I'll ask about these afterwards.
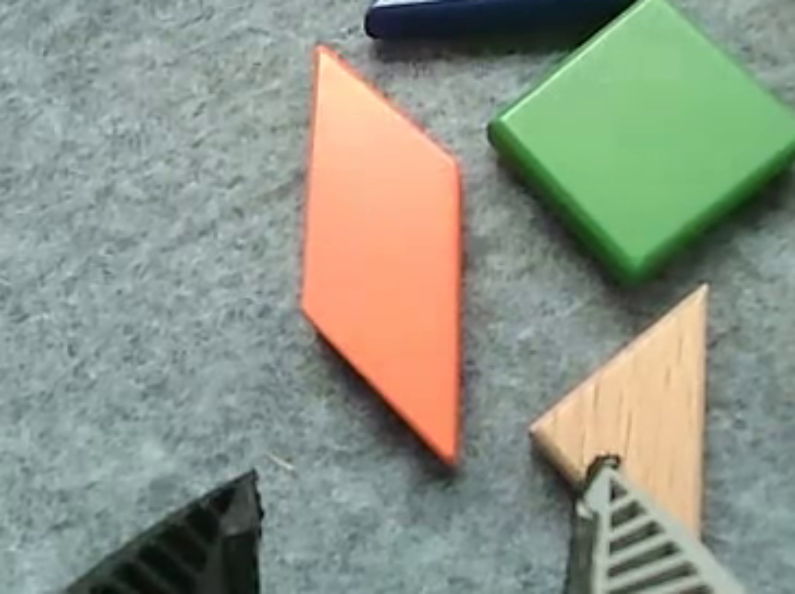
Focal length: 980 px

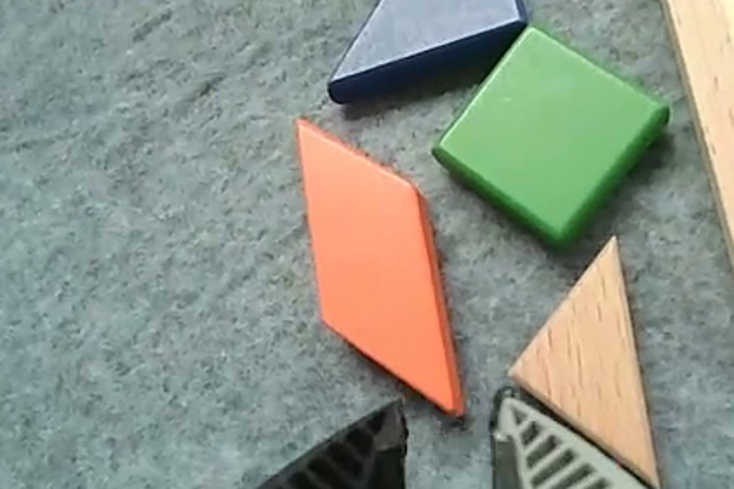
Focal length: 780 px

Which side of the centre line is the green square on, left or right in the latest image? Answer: right
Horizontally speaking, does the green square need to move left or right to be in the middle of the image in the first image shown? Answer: left
